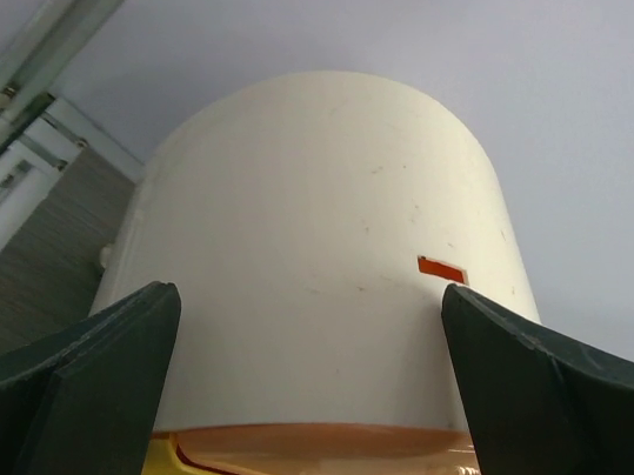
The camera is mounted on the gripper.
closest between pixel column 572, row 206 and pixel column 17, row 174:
pixel column 17, row 174
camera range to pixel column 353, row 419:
12 cm
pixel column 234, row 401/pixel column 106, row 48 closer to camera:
pixel column 234, row 401
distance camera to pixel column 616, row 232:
39 cm
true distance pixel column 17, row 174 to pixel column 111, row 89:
9 cm
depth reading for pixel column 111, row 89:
35 cm
